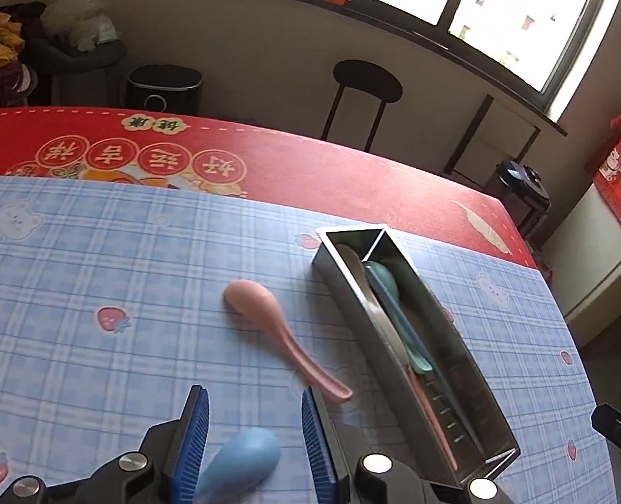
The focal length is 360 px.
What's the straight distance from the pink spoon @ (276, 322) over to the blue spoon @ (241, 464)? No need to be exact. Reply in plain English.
124 millimetres
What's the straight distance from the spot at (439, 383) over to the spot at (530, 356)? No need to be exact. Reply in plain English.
200 millimetres
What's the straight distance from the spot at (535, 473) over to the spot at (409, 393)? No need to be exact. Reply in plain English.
220 millimetres
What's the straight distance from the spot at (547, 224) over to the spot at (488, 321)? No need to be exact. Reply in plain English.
1758 millimetres
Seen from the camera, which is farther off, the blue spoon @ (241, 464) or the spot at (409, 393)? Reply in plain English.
The spot at (409, 393) lies farther out.
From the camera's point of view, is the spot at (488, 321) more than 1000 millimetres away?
No.
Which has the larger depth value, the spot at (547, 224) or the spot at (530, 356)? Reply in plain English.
Looks like the spot at (547, 224).
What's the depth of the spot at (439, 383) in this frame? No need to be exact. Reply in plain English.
It's about 322 millimetres away.
